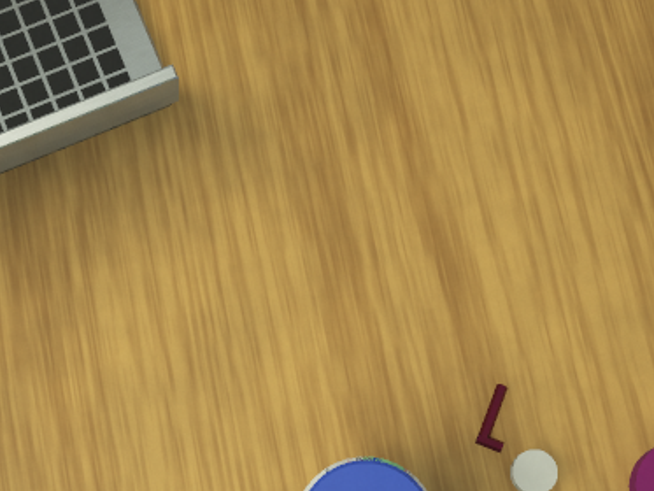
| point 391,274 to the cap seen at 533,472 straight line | 0.163 m |
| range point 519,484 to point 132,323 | 0.280 m |
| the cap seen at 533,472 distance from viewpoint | 0.804 m |
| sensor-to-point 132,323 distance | 0.843 m |
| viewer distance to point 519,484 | 0.802 m |
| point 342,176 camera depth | 0.868 m |
